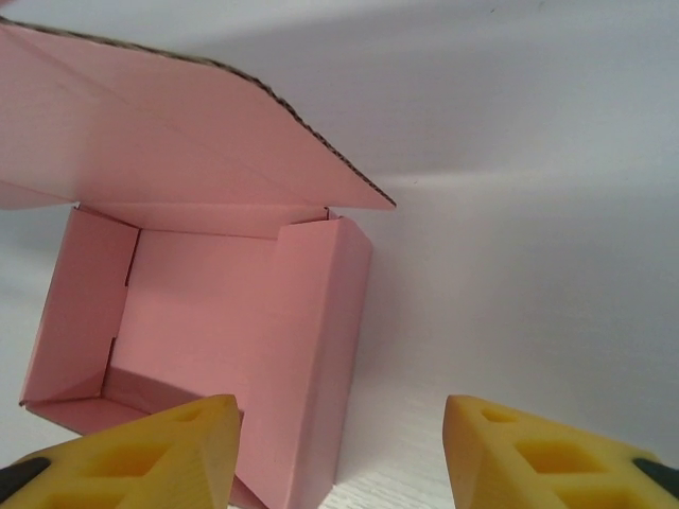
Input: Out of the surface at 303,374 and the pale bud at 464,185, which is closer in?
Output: not in frame
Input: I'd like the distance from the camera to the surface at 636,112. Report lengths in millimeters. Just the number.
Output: 142
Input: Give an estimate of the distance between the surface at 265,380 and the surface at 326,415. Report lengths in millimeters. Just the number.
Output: 24
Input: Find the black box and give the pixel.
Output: black box not found
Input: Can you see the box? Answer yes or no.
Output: yes
